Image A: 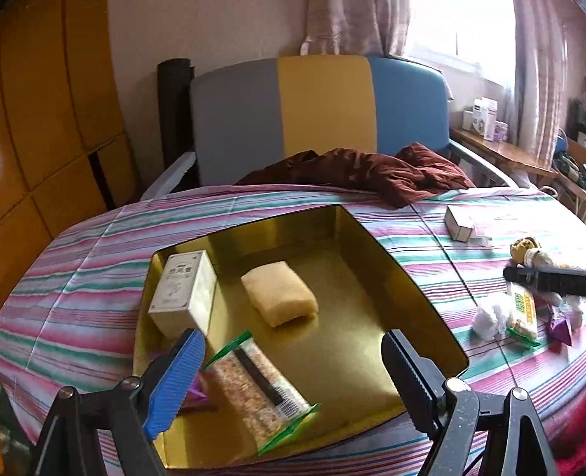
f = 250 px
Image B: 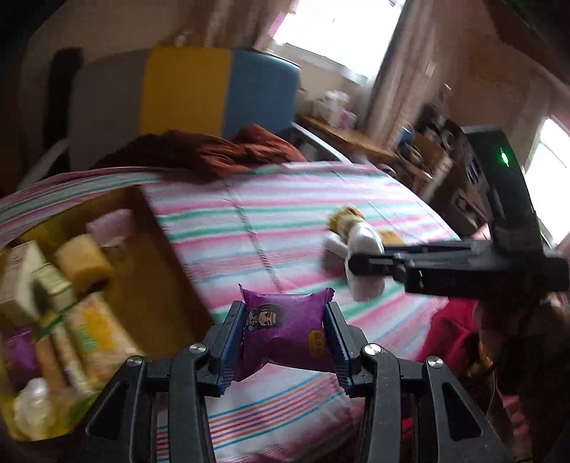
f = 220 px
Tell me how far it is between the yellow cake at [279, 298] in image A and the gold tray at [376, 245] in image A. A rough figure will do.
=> They're about 0.13 m apart.
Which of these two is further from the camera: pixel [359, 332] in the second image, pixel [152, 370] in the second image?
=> Pixel [359, 332] in the second image is the more distant one.
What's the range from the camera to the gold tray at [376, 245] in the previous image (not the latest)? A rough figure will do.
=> 0.28 m or so.
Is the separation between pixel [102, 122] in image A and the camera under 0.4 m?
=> No
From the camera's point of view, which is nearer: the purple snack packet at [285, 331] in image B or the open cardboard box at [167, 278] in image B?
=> Going with the purple snack packet.
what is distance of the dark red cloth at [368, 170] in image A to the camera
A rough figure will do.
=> It's about 0.46 m away.
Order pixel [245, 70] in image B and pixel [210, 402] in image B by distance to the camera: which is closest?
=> It's pixel [210, 402] in image B.
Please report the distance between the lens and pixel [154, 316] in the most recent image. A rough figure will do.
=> Roughly 0.20 m.
